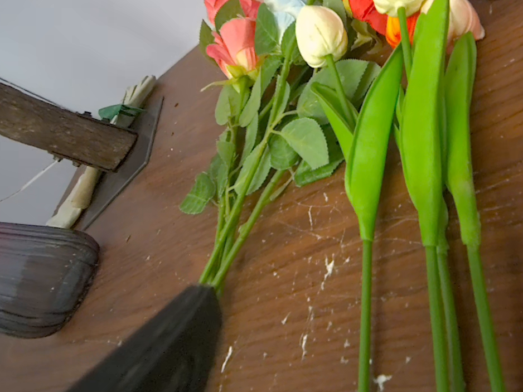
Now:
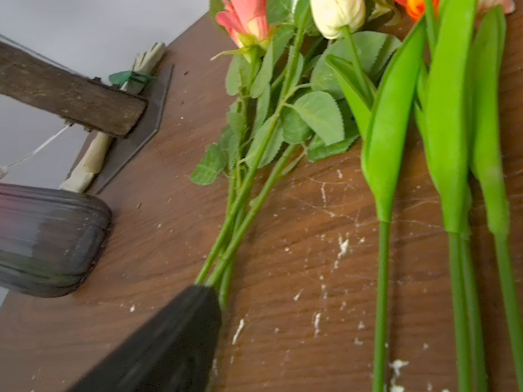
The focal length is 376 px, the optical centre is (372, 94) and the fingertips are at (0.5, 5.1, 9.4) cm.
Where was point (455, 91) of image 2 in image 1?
[428, 112]
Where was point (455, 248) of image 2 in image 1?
[432, 261]
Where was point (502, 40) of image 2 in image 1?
[473, 64]
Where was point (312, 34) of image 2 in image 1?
[298, 64]
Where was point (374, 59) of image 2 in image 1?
[356, 85]
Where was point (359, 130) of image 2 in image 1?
[343, 153]
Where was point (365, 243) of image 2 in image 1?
[350, 263]
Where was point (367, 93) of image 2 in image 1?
[350, 117]
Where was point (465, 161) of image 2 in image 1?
[439, 178]
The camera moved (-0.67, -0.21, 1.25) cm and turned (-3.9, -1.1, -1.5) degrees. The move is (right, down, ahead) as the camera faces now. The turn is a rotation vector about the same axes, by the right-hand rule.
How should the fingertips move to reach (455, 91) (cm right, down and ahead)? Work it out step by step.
Same point in image 1: (428, 112)
Lens distortion: small
Without the rotation = (428, 112) rotated by (3.9, 1.1, 1.5) degrees = (435, 88)
Parallax in x = 435 − 455 = -20 px
Pixels from centre = 435 − 372 = 63 px
Depth = (focal length × move right − pixels from centre × move ahead) ÷ parallax = (376 × (-0.67) − 63 × 1.25) ÷ (-20) = (-251.92 − 78.75) ÷ (-20) = -330.67 ÷ (-20) = 16.5 cm
Right of the camera = (x − centre x) × depth ÷ focal length = (455 − 372) × 16.5 ÷ 376 = 3.6 cm
Down from the camera = (y − centre y) × depth ÷ focal length = (91 − 94) × 16.5 ÷ 376 = -0.1 cm
Offset = (right, down, depth) − fingertips = (3.6, -0.1, 16.5) − (0.5, 5.1, 9.4) = (3.1, -5.2, 7.1) cm
Between the fingers? no
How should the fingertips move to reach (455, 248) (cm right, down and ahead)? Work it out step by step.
Same point in image 1: (432, 261)
Lens distortion: small
Without the rotation = (432, 261) rotated by (3.9, 1.1, 1.5) degrees = (434, 233)
Parallax in x = 434 − 455 = -21 px
Pixels from centre = 434 − 372 = 62 px
Depth = (focal length × move right − pixels from centre × move ahead) ÷ parallax = (376 × (-0.67) − 62 × 1.25) ÷ (-21) = (-251.92 − 77.5) ÷ (-21) = -329.42 ÷ (-21) = 15.7 cm
Right of the camera ≈ 3.5 cm
Down from the camera ≈ 6.0 cm
Offset = (right, down, depth) − fingertips = (3.5, 6.0, 15.7) − (0.5, 5.1, 9.4) = (3.0, 0.9, 6.3) cm
Between the fingers? no
